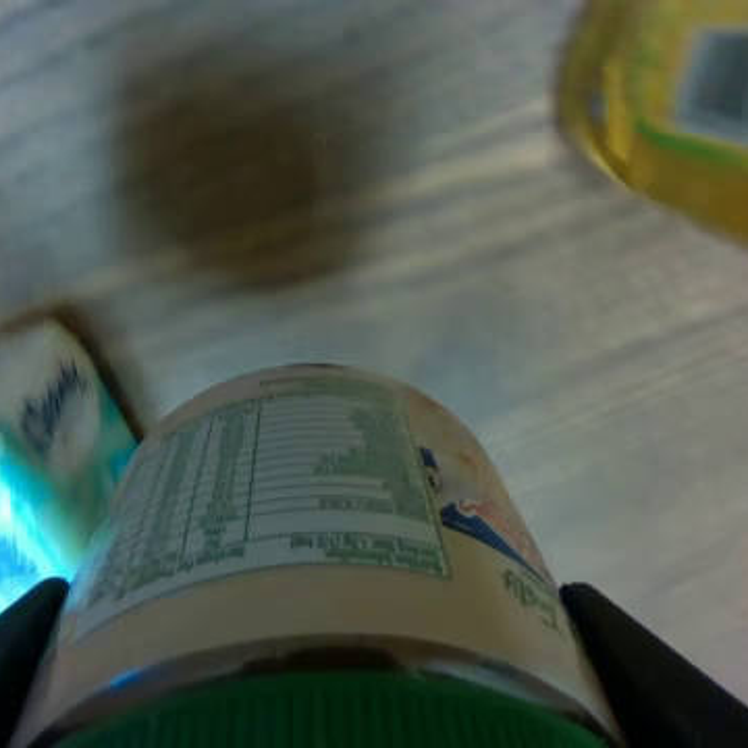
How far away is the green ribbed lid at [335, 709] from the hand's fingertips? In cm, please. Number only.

3.9

